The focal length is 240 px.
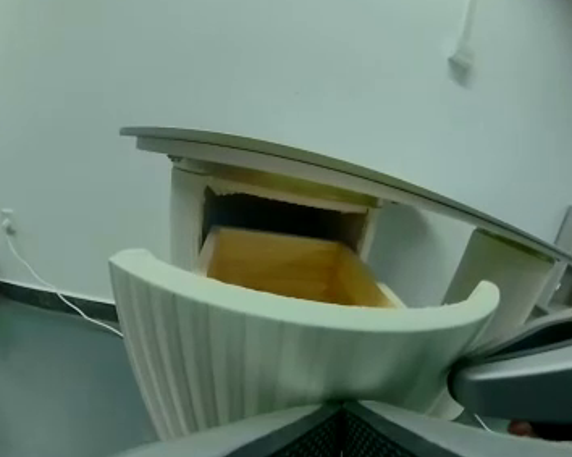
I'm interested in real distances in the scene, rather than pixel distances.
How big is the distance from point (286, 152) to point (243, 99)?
27.13 inches

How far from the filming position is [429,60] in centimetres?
73.0

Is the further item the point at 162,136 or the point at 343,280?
the point at 343,280

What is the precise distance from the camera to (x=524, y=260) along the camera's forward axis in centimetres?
45.2

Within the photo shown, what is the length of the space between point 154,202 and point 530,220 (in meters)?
1.666

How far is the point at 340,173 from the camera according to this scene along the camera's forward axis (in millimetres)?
241

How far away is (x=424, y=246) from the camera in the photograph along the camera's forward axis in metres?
0.933

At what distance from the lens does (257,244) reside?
393 millimetres

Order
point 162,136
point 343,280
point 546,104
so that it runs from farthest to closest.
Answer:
point 546,104 > point 343,280 > point 162,136

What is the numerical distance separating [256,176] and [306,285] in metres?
0.203

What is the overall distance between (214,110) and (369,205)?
2.173 ft

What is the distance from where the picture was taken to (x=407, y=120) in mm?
788

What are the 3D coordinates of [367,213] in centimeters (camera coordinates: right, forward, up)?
(13.0, 38.3, 2.7)

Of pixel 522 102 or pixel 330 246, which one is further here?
pixel 522 102

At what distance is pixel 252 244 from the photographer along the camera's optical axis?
0.393 m

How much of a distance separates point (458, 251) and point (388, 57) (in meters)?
0.856

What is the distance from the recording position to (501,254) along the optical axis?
19.64 inches

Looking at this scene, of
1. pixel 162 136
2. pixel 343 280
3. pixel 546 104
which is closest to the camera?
pixel 162 136

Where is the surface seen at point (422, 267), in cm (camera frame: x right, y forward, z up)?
(60.2, 96.0, -15.7)

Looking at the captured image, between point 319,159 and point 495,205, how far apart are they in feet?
3.546

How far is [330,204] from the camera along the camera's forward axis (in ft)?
1.186

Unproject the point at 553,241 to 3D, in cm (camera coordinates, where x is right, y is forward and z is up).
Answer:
(149.6, 88.4, 1.5)
